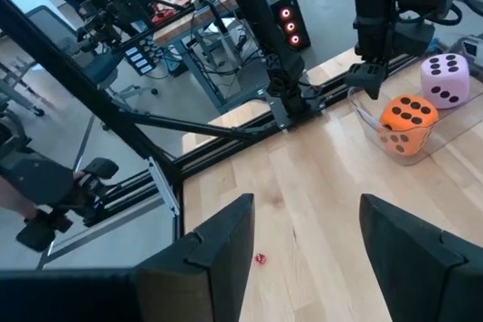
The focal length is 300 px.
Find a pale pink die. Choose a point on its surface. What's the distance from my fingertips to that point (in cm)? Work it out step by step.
Where the fingertips would meet: at (311, 206), depth ~ 10.9 cm
Pale pink die: at (445, 79), depth ~ 56.0 cm
Forward = object depth - fingertip depth = 56.0 - 10.9 = 45.1 cm
Right of the fingertips ~ 29.9 cm
Down from the fingertips ~ -16.4 cm
Distance = sqrt(forward**2 + right**2 + down**2) = sqrt(45.1**2 + 29.9**2 + (-16.4)**2) = 56.5 cm
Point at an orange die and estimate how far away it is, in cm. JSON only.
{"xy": [409, 121], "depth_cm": 50.6}
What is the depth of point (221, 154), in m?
0.75
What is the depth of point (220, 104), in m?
2.04
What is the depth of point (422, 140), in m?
0.52
